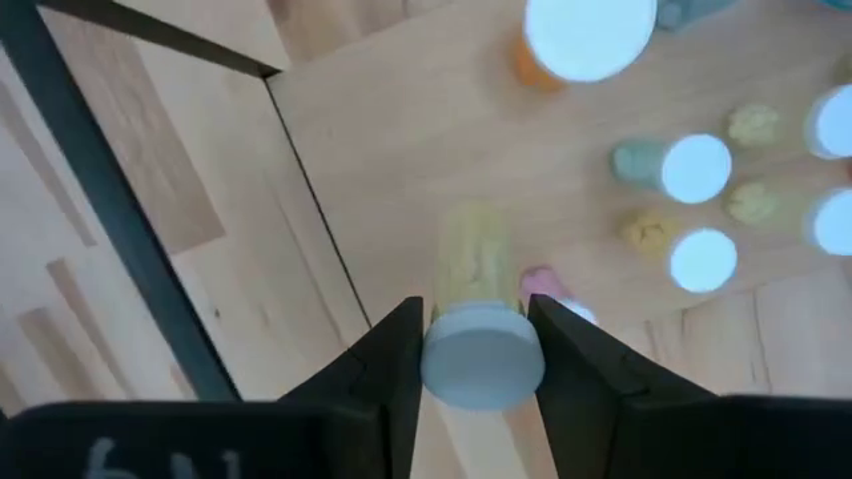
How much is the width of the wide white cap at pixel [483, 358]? A grasp on the wide white cap at pixel [483, 358] requires a jaw opening of about 2.4 cm.
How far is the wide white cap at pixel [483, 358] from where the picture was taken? Along the camera's viewing axis, the wide white cap at pixel [483, 358] is 8.6 cm out.
